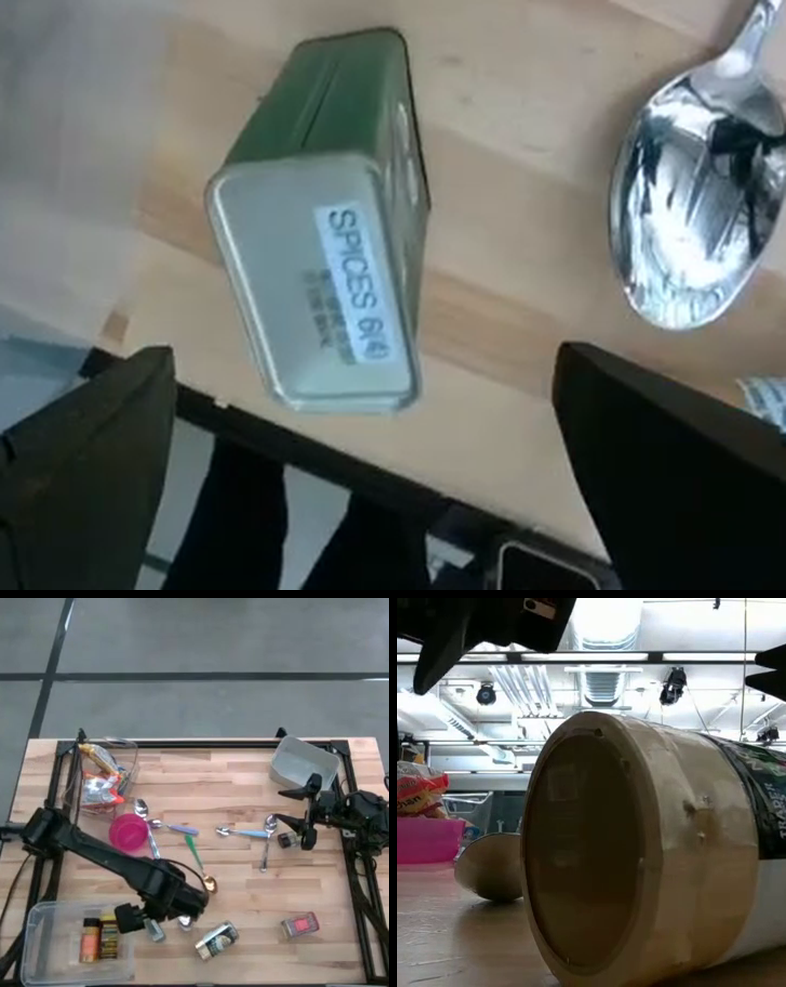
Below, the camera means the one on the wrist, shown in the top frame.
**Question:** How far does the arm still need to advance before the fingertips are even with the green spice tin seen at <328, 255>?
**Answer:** 1.0in

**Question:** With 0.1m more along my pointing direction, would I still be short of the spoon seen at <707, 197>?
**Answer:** No

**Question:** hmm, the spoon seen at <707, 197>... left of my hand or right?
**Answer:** Right

